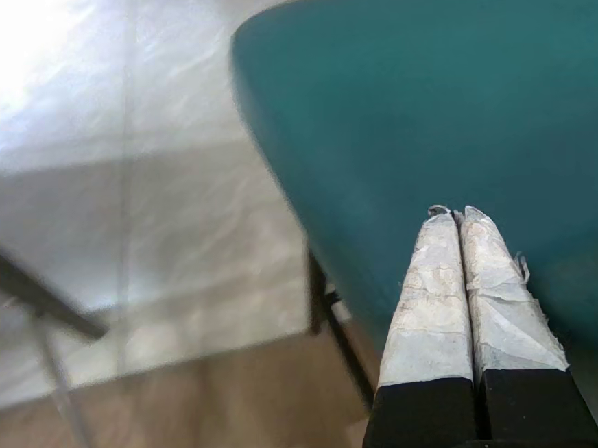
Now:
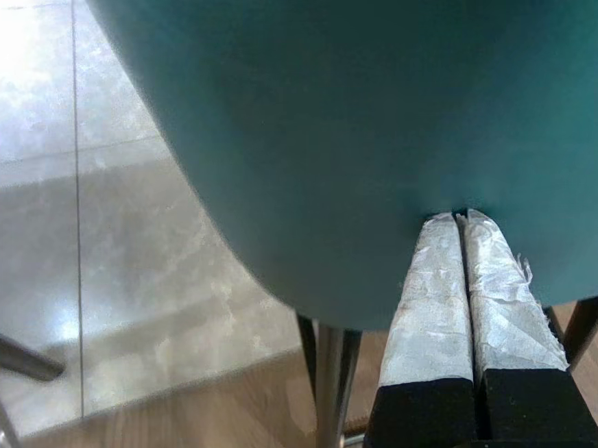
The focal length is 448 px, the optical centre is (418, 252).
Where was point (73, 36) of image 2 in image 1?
[129, 32]
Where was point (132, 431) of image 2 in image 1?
[164, 393]
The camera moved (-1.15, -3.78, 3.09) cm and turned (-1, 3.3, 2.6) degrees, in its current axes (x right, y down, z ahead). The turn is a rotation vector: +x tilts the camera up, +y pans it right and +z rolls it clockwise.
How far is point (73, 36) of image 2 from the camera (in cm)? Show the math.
In image 1: (129, 32)
Lens distortion: small
Corrected for the turn = (129, 32) rotated by (1, -3.3, -2.6) degrees = (78, 28)
Shift in y = 28 − 36 = -8 px, too small to triangulate
Depth ≈ 117.9 cm
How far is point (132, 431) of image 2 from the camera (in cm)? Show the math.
In image 1: (164, 393)
Lens distortion: small
Corrected for the turn = (164, 393) rotated by (1, -3.3, -2.6) degrees = (137, 401)
Shift in y = 401 − 431 = -30 px
Pixels from centre = 401 − 252 = 149 px
Depth = (focal length × move down − pixels from centre × move ahead) ÷ shift = (448 × (-3.78) − 149 × 3.09) ÷ (-30) = (-1693.44 − 460.41) ÷ (-30) = -2153.85 ÷ (-30) = 71.8 cm
